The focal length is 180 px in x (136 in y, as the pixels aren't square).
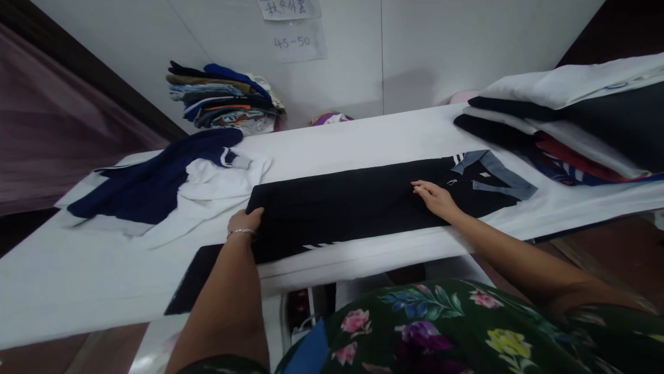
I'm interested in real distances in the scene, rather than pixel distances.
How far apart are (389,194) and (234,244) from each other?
0.370 m

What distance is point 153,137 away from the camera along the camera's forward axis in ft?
5.343

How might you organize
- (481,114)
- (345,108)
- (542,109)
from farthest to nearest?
(345,108), (481,114), (542,109)

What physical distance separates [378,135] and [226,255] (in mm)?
702

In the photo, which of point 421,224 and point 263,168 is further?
point 263,168

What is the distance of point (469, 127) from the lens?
618 mm

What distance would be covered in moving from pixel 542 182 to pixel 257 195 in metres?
0.786

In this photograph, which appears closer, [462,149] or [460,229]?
[460,229]

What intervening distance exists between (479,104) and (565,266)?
2.170 feet

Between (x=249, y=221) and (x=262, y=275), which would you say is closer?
(x=262, y=275)

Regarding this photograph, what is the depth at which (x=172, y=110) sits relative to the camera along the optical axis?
131.6cm

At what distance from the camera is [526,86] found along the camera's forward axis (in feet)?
1.208

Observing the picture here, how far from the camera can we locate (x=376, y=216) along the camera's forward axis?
17.16 inches

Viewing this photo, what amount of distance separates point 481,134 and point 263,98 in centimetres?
110.5

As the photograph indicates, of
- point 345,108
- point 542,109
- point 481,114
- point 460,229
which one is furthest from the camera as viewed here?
point 345,108

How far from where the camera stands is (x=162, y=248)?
0.560 m

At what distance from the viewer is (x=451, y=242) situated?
14.32 inches

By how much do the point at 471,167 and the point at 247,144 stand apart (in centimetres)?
87.5

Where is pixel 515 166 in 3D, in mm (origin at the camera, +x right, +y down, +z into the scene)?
(550, -80, 458)

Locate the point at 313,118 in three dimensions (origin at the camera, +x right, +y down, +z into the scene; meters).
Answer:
(-0.130, -0.694, 1.362)

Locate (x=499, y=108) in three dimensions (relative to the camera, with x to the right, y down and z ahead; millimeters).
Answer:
(533, -330, 481)

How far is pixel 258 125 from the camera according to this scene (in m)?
1.087

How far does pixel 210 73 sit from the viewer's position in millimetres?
1048
